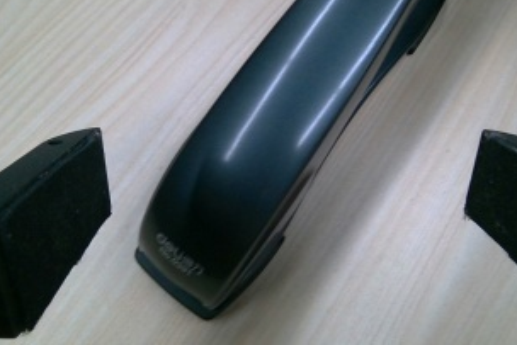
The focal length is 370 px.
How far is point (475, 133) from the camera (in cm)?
19.9
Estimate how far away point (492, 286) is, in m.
0.171
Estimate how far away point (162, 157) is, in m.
0.190
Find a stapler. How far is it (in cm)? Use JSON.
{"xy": [233, 187], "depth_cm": 11.5}
